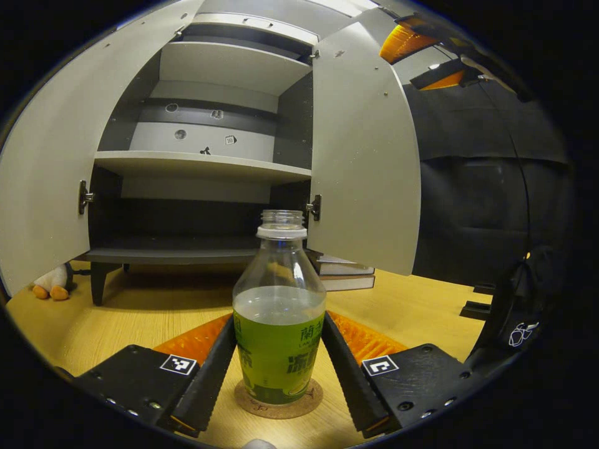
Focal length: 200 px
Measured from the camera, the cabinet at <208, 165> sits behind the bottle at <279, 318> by 229 mm.
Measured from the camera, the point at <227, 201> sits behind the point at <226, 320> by 428 mm.
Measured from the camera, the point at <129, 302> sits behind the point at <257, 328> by 168 mm.
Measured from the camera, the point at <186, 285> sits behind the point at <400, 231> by 148 mm.
